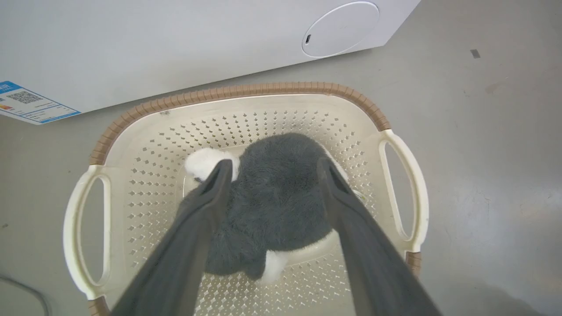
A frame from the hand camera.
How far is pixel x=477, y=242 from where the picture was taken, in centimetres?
34 cm

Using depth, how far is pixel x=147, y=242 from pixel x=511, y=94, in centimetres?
67 cm

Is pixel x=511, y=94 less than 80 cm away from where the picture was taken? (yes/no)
Yes

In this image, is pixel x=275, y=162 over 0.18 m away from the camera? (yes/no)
Yes

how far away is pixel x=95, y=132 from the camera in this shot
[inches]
14 in

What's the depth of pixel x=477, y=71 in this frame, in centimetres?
41 cm

